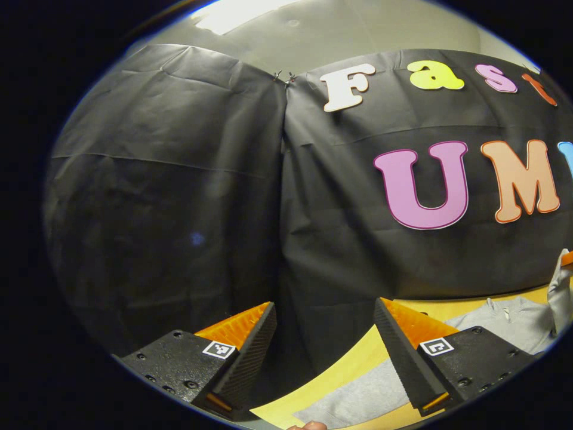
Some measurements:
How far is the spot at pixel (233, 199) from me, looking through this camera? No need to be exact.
About 22 in from the camera.
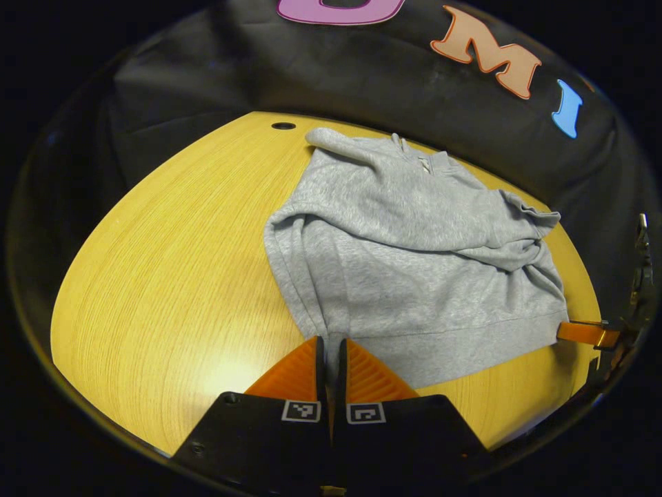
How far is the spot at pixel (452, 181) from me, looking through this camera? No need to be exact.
About 13 in from the camera.
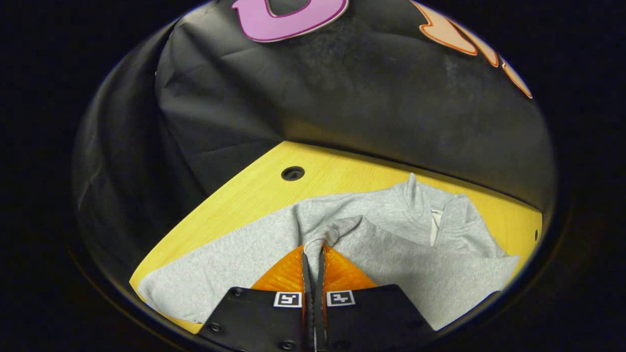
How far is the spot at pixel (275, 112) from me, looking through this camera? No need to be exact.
About 14 in from the camera.
